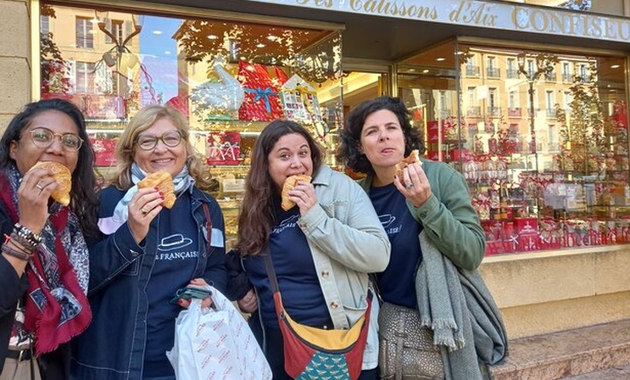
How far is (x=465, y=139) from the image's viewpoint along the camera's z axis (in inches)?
238

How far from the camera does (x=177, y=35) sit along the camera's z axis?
4.59m

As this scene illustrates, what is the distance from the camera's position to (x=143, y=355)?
2.04 meters

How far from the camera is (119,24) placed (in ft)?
14.3

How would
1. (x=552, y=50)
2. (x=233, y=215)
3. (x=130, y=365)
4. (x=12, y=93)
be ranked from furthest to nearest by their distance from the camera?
(x=552, y=50) → (x=233, y=215) → (x=12, y=93) → (x=130, y=365)

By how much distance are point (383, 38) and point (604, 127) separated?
10.9 ft

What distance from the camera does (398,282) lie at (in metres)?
2.48

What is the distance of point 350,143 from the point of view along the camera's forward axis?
9.05 feet

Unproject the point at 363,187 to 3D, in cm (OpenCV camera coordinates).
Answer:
(28, -1, 277)

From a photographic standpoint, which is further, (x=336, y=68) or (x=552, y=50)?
(x=552, y=50)

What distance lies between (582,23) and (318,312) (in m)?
5.26

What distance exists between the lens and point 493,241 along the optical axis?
5.92 metres

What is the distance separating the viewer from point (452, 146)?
609 cm

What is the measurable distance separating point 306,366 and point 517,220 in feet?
15.7

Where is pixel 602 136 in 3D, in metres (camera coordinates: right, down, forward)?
(3.85, -0.71, 6.58)

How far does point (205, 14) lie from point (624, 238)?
582cm

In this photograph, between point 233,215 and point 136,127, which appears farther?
point 233,215

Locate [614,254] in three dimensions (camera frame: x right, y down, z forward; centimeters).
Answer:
(370, 79, 607)

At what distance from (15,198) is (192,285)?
78 centimetres

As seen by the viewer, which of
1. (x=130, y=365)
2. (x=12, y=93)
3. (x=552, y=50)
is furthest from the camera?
(x=552, y=50)

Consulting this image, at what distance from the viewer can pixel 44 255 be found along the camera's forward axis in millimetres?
1787

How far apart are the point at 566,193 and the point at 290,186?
5.42 m

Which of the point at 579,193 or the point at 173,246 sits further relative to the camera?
the point at 579,193
